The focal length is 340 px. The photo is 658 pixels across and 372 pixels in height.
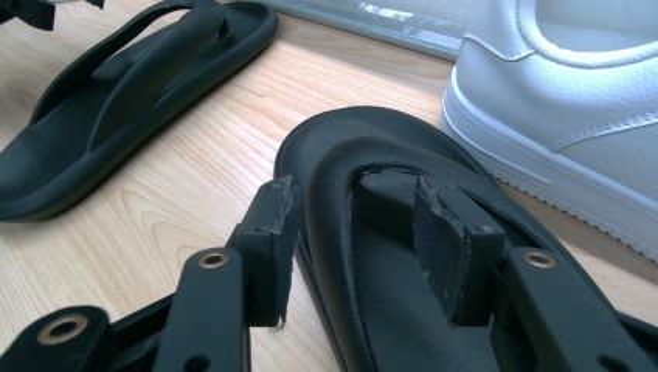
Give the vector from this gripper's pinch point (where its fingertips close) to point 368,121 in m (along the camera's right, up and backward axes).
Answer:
(0.019, 0.050, -0.117)

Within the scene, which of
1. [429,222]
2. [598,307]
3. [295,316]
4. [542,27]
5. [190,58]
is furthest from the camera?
[190,58]

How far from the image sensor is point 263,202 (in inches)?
3.41

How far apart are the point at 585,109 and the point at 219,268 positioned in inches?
6.02

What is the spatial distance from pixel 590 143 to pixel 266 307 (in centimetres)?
14.9

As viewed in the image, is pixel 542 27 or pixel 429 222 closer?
pixel 429 222

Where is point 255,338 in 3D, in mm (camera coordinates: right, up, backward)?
(-37, -78, -170)

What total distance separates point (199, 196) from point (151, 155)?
0.067 meters

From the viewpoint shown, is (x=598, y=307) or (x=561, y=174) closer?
(x=598, y=307)

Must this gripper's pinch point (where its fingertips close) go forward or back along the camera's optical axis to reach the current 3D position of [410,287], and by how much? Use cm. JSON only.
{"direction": "forward", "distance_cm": 5.1}

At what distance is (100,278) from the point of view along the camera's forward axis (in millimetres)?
205

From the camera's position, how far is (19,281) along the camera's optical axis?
214 millimetres

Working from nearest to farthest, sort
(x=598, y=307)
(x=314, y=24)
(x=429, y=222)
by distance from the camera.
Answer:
1. (x=598, y=307)
2. (x=429, y=222)
3. (x=314, y=24)

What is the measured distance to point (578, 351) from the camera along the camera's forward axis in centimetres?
4.8

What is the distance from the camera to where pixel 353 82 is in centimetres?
27.5

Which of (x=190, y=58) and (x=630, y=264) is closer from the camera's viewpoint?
(x=630, y=264)

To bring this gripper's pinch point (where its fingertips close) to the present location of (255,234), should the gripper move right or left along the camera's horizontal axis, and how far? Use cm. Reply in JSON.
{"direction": "left", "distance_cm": 2.4}

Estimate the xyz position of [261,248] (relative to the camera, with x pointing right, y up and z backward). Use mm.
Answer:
(-14, -14, -72)

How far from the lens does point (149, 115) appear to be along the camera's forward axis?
255mm

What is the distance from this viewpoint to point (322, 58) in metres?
0.302

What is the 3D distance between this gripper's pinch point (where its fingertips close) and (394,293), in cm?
7.2

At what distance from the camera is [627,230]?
6.10 inches

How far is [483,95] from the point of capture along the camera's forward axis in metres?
0.172

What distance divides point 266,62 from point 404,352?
26.6 cm

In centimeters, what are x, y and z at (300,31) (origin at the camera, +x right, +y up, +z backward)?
(-2.8, 15.3, -33.4)

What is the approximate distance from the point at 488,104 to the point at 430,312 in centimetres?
10.7

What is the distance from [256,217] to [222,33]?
27.3cm
